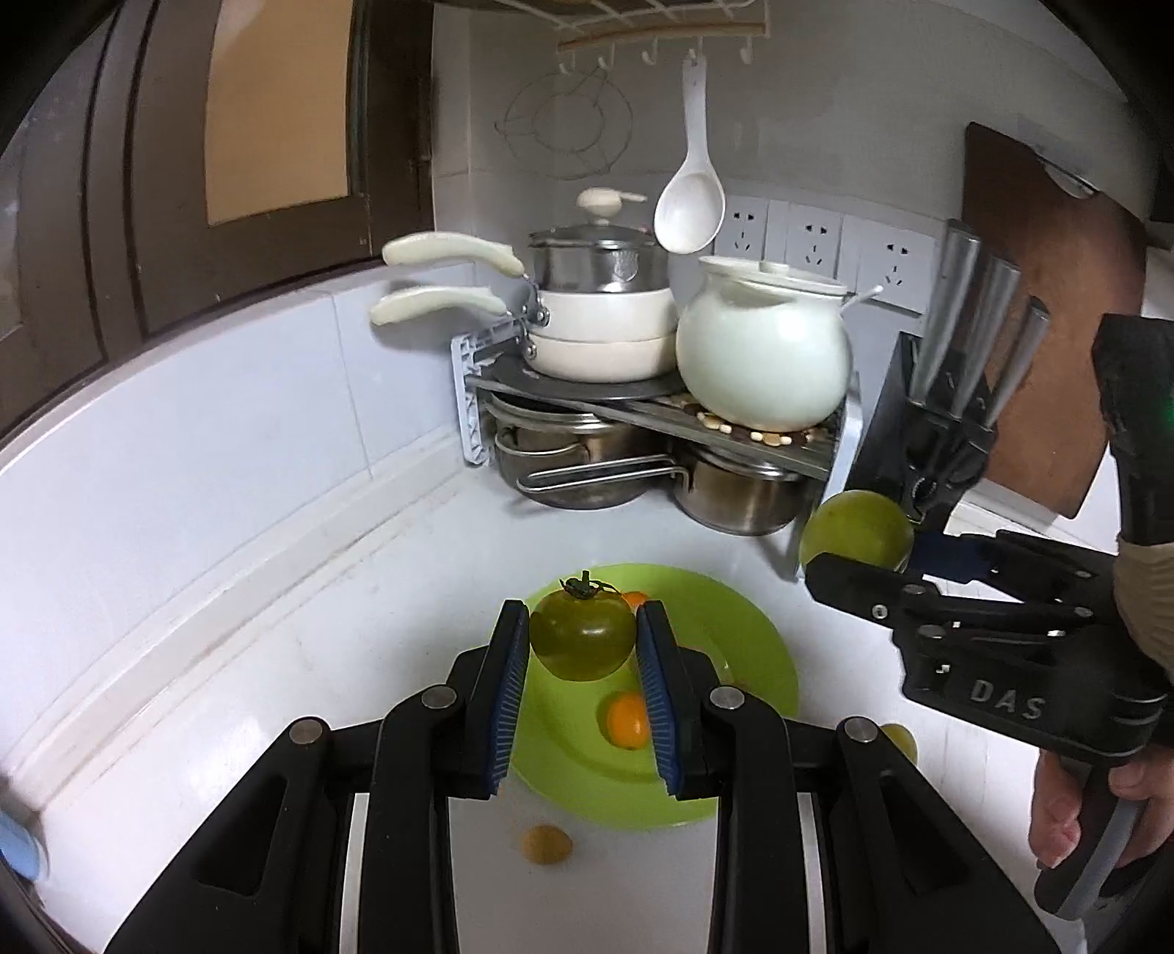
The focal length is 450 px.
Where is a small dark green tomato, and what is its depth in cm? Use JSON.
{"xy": [580, 627], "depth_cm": 11.2}
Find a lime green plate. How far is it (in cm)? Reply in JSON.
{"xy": [564, 756], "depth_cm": 25.0}
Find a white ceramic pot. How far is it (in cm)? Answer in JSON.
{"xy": [764, 352], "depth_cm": 29.7}
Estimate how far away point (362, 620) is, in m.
0.35
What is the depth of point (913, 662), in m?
0.09
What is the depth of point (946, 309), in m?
0.20
